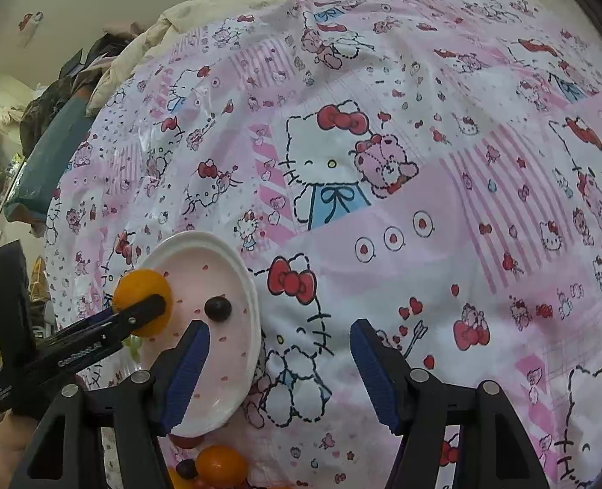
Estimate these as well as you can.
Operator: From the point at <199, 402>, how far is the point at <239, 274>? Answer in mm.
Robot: 128 mm
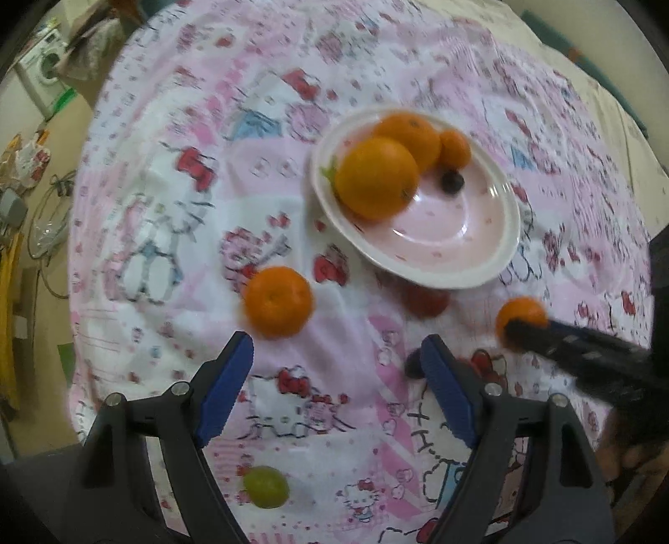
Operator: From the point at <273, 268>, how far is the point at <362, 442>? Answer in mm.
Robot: 135 mm
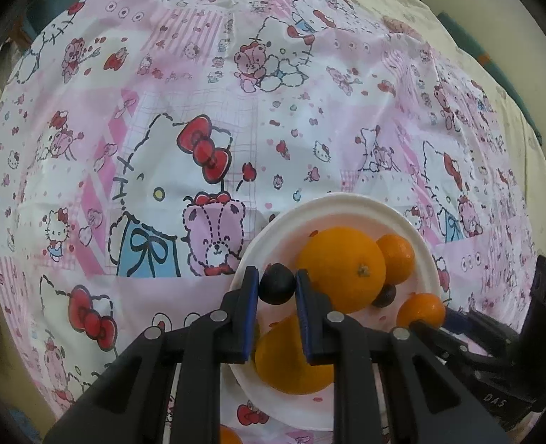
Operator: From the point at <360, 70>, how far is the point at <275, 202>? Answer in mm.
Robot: 228 mm
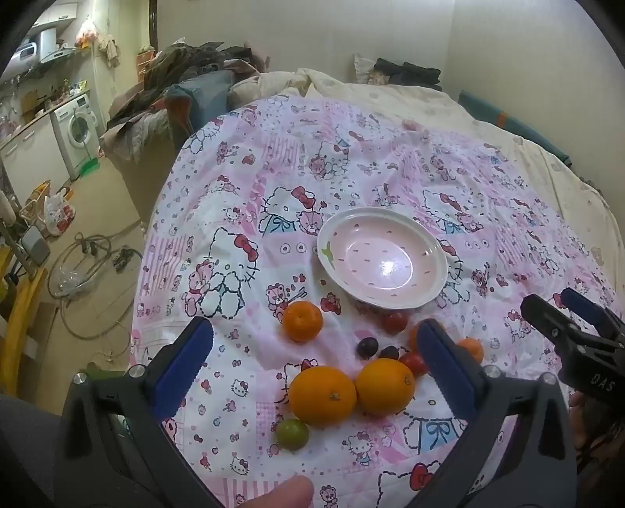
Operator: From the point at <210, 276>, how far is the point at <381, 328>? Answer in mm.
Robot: 222 mm
